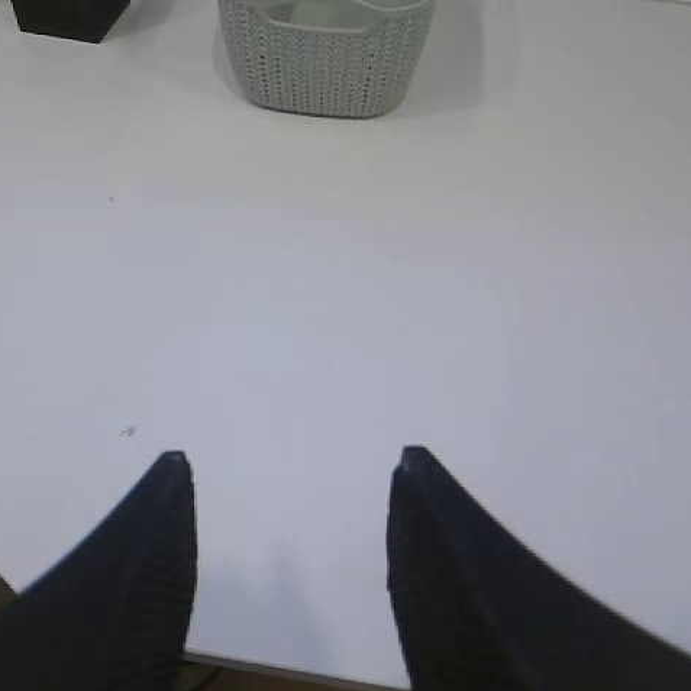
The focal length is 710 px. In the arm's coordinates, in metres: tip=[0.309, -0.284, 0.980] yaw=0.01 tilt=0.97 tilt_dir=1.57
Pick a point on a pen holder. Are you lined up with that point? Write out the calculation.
Pen holder: at (307, 57)
Spot straight below the gripper: (275, 642)
Offset right in the image ≈ 0.023 m
Offset up in the image ≈ 0.361 m
Image right, in the arm's axes = (cos(yaw), sin(yaw)) = (cos(0.01), sin(0.01)) = (1.000, 0.010)
Image up, in the arm's axes = (-sin(yaw), cos(yaw)) = (-0.010, 1.000)
Move = offset right * image right + offset up * image up = 0.023 * (1.000, 0.010) + 0.361 * (-0.010, 1.000) = (0.019, 0.361) m
Target = tip + move = (0.309, -0.284) + (0.019, 0.361) = (0.328, 0.077) m
Distance to move = sqrt(0.019^2 + 0.361^2) = 0.361 m
Lined up (within 0.02 m)? 0.361 >= 0.02, so no
